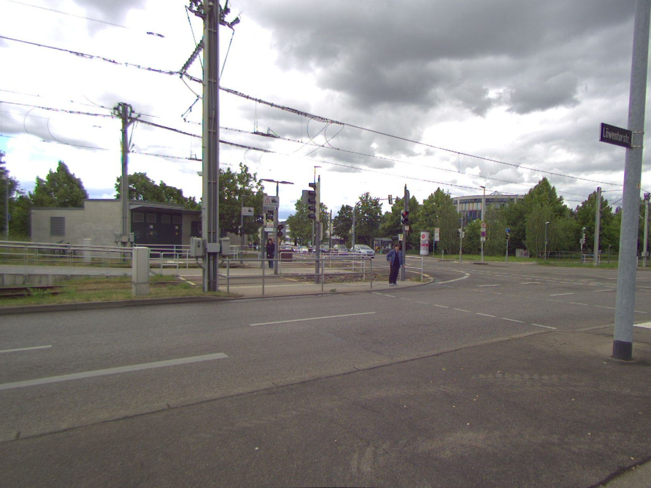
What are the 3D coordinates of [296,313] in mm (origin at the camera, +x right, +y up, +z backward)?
(-585, -1383, -8309)

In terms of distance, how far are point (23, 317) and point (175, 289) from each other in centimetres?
367

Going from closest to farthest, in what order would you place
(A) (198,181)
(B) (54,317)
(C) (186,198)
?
(B) (54,317) < (A) (198,181) < (C) (186,198)

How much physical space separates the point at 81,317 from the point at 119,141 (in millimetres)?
17532

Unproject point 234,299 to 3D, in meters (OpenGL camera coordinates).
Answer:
(-2.32, -1.36, -10.31)

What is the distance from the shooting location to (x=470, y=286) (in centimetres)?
1407

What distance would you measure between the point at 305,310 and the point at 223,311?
1713mm

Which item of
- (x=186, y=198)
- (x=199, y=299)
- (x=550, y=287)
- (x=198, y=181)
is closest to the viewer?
(x=199, y=299)

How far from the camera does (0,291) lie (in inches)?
441

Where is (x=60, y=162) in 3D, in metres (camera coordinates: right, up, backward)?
(-27.38, 8.14, -42.42)

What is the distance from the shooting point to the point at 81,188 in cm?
4256

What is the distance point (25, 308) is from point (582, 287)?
55.6 feet

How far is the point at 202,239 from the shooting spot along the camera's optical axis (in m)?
11.3

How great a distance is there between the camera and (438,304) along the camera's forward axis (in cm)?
969

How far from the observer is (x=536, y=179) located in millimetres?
66445

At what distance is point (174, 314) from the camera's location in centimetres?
799

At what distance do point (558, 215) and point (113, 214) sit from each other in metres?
57.0

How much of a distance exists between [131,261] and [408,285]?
8671 mm

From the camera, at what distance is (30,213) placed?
29.5 metres

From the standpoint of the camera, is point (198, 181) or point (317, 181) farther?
point (317, 181)

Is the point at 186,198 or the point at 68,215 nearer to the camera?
the point at 68,215

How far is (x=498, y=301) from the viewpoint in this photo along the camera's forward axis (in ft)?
34.7
